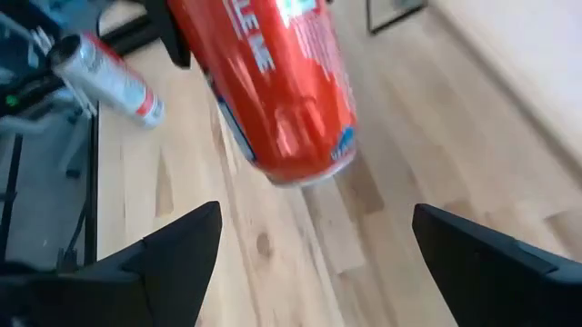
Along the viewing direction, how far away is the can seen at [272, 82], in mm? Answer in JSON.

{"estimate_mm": 119}

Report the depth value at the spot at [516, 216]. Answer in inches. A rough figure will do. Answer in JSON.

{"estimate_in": 12}

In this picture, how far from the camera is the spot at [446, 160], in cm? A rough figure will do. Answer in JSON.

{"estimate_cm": 34}

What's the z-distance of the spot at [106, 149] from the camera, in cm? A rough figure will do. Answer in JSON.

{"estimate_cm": 50}

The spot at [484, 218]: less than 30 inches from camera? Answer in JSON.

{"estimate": true}

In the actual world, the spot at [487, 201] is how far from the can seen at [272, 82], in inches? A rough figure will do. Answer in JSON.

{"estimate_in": 12}

